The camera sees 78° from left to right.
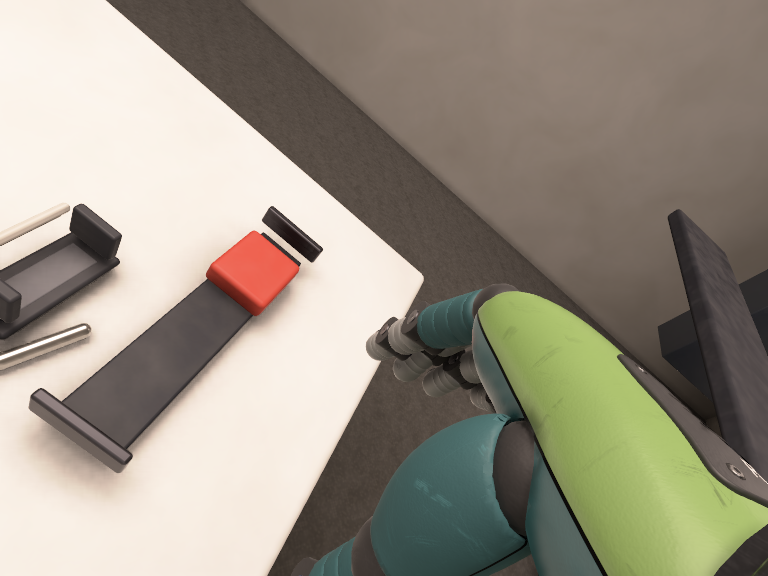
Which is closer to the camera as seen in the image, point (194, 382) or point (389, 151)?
point (194, 382)

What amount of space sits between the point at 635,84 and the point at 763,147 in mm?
585

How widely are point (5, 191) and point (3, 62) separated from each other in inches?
7.41

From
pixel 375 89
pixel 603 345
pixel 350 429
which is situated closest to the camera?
pixel 603 345

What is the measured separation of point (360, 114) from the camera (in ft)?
8.04

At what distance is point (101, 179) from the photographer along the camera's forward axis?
0.51 meters

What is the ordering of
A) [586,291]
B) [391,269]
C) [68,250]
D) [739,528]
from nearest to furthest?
1. [739,528]
2. [68,250]
3. [391,269]
4. [586,291]

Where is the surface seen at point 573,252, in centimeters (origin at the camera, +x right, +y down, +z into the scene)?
(101.1, -18.9, 250.6)

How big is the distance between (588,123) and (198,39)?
175.5 centimetres

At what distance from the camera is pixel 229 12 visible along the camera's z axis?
89.25 inches

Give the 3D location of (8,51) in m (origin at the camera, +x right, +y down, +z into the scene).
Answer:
(-0.427, -0.269, 0.534)

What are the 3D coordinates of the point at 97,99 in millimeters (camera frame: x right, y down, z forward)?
(-347, -228, 569)

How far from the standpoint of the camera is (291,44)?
7.944 ft

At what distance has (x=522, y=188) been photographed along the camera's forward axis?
7.914 feet

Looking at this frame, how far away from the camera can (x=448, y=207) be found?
2.44 metres

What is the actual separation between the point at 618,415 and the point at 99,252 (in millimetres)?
462

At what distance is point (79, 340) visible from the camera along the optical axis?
0.41 m

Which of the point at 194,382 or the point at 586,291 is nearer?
the point at 194,382

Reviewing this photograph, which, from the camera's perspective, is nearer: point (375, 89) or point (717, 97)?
point (717, 97)

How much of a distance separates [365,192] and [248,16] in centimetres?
113.8

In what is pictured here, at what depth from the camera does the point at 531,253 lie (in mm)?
2596

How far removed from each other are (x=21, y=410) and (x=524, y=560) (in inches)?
60.05

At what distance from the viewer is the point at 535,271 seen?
260.3 centimetres
